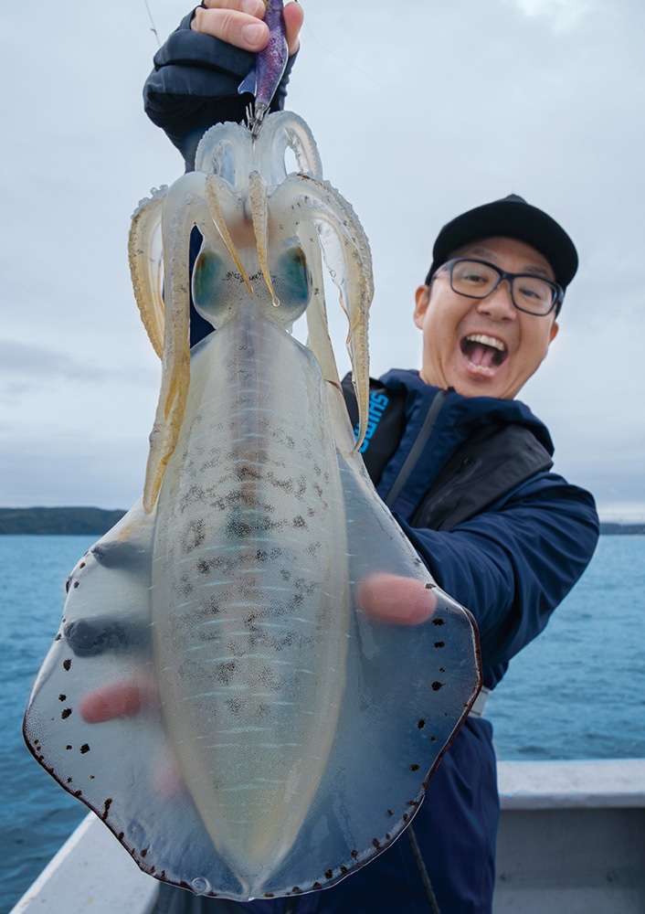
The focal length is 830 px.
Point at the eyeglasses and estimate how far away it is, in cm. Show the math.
Location: (491, 279)
Edges: (439, 268), (562, 301)
Size in pixels = √((562 − 439)² + (301 − 268)²) = 127 px
Real size ≈ 14.3 cm
Distance = focal length × real size / size in pixels = 830 × 14.3 / 127 = 93.5 cm
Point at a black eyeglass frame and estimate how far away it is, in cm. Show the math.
Location: (511, 279)
Edges: (441, 264), (563, 301)
Size in pixels = √((563 − 441)² + (301 − 264)²) = 127 px
Real size ≈ 14.7 cm
Distance = focal length × real size / size in pixels = 830 × 14.7 / 127 = 96.1 cm
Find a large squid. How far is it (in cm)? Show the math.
Location: (249, 562)
Edges: (249, 897), (266, 118)
Size in pixels = √((266 − 249)² + (897 − 118)²) = 779 px
Real size ≈ 43.5 cm
Distance = focal length × real size / size in pixels = 830 × 43.5 / 779 = 46.3 cm
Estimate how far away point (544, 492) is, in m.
0.81
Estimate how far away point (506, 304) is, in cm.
91.6
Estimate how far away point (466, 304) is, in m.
0.94
